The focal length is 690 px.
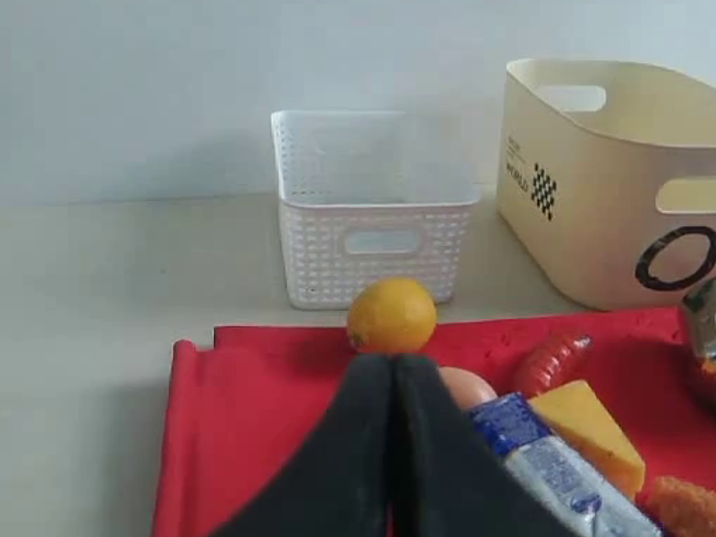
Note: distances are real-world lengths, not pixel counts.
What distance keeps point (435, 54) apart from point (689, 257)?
30.7 centimetres

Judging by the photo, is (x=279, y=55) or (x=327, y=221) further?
(x=279, y=55)

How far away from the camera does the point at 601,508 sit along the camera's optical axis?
12.26 inches

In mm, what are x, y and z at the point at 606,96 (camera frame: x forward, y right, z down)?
(687, 254, -175)

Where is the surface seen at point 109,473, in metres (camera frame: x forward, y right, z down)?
(0.384, -0.131, 0.107)

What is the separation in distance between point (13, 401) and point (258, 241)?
237 mm

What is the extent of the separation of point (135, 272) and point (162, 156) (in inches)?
5.64

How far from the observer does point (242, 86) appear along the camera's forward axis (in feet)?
2.084

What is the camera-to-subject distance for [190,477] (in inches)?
14.56

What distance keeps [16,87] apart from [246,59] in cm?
19.2

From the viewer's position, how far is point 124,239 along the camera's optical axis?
0.602 meters

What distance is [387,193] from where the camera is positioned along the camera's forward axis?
27.50 inches

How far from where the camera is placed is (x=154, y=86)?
618 millimetres

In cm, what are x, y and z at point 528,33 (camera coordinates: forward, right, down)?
(67.4, 17.0, -23.6)

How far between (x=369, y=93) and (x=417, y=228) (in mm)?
229

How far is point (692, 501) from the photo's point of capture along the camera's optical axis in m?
0.347

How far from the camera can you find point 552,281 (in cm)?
56.3

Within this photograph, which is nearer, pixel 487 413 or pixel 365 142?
pixel 487 413

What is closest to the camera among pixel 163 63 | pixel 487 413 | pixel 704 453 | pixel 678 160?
pixel 487 413

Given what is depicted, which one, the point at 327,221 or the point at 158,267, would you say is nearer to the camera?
the point at 327,221

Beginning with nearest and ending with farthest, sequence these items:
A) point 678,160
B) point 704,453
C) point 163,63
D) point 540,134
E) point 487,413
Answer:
point 487,413
point 704,453
point 678,160
point 540,134
point 163,63

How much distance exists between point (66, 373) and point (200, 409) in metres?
0.102

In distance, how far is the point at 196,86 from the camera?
2.054 feet
